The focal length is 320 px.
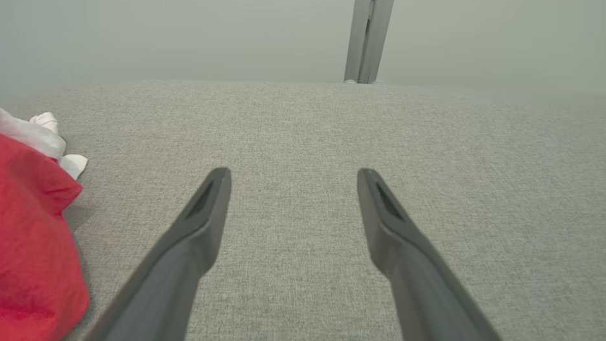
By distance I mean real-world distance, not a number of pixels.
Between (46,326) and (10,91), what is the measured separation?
2.540ft

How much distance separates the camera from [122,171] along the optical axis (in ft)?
0.803

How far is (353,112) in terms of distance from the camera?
33.9 cm

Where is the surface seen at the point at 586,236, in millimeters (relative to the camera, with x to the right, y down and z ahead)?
(200, 46, 226)

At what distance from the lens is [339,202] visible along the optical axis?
23.4 cm

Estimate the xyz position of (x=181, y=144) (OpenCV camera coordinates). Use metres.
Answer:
(-0.109, -0.023, 0.276)

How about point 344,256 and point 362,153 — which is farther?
point 362,153

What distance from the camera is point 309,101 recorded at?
35.8 centimetres

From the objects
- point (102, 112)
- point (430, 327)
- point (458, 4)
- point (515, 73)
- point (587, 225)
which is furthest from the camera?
point (515, 73)

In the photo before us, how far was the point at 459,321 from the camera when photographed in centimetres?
6.1

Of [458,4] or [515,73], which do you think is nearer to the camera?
[458,4]

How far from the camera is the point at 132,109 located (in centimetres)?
32.2

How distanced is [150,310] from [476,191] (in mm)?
252

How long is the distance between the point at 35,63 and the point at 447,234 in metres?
0.816

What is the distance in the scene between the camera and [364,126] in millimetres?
314

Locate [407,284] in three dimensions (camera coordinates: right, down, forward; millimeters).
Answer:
(23, 25, 71)

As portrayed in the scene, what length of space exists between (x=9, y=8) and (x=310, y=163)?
2.288 feet

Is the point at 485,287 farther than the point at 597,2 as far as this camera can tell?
No

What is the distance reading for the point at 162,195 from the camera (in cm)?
22.8

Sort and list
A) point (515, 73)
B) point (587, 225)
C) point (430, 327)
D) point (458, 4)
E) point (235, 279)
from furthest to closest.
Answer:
point (515, 73), point (458, 4), point (587, 225), point (235, 279), point (430, 327)

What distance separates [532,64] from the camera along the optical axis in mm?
712

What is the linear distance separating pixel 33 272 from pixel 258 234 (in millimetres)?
120

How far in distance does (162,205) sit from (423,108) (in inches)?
11.35
